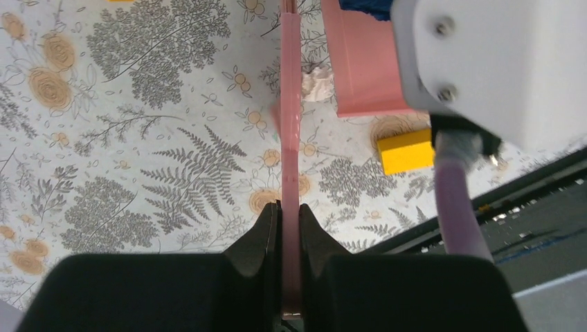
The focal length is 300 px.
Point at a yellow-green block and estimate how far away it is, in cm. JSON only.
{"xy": [406, 151], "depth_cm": 25.5}
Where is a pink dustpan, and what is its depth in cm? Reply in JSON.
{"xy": [359, 36], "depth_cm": 23.5}
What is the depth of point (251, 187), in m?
0.317
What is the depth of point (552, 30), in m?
0.069
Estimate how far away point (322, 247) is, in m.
0.086
